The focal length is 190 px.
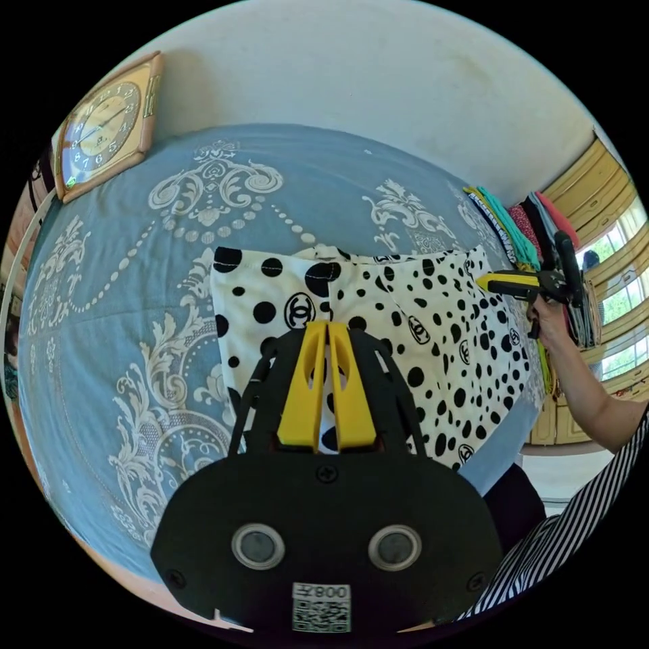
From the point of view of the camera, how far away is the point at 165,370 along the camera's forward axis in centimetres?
18.2

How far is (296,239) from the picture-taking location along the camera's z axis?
0.941 feet

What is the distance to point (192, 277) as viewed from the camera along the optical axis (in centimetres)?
22.3

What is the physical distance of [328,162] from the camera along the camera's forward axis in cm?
37.6

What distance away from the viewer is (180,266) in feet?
0.72

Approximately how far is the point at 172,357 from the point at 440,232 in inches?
25.11

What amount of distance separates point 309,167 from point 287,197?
0.14 meters

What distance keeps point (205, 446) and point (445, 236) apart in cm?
66.8

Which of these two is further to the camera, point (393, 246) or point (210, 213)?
point (393, 246)

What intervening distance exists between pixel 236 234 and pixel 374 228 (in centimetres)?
26.2

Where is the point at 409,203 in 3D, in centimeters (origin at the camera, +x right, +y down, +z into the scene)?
(22.3, -34.1, 41.7)

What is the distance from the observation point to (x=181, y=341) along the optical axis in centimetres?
19.9

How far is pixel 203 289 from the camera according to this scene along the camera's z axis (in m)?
0.23

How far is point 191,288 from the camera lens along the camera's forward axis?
0.720ft

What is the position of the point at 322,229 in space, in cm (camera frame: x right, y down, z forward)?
(-0.9, -17.7, 30.7)

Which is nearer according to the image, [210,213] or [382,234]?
[210,213]

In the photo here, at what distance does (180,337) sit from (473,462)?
0.55 metres

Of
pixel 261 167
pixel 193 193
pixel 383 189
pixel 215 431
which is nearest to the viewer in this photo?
pixel 215 431

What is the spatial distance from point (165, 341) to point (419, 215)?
599mm

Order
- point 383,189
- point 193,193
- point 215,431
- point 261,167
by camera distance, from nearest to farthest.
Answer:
point 215,431
point 193,193
point 261,167
point 383,189

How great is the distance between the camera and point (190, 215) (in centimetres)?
24.5

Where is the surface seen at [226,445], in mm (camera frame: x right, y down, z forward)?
(-121, 137, 182)
